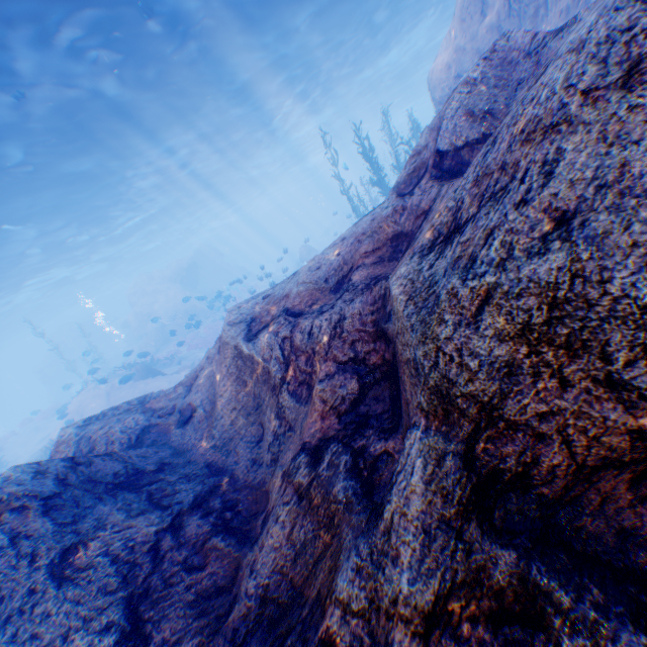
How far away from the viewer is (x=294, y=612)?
2211 mm

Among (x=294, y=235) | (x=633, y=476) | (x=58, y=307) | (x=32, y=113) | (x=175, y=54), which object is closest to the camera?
(x=633, y=476)

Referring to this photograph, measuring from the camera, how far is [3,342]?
49.1 m

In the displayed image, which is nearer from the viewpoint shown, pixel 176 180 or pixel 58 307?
pixel 176 180

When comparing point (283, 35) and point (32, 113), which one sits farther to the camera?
point (283, 35)

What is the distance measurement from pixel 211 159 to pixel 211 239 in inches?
1960

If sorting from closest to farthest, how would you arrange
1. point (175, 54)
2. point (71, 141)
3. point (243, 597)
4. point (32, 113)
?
point (243, 597), point (32, 113), point (175, 54), point (71, 141)

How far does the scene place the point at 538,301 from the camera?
158 centimetres

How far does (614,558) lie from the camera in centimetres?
163

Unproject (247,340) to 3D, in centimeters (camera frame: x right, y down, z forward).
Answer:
(-109, 24, 462)

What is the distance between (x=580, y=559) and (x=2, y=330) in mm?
57243

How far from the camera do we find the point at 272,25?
45.7ft

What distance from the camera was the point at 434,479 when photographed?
69.9 inches

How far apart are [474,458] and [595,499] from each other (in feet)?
1.84

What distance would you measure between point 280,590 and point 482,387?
6.86 feet

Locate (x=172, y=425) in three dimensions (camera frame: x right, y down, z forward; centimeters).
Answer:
(-247, 166, 528)

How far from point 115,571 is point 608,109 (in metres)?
4.84

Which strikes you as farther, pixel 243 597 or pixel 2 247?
pixel 2 247

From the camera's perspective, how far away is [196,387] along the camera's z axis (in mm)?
5590

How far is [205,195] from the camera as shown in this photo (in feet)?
112

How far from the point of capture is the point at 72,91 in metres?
11.3

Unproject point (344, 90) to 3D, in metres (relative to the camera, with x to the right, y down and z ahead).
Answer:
(1.74, -19.53, 27.11)

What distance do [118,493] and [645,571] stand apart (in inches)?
186
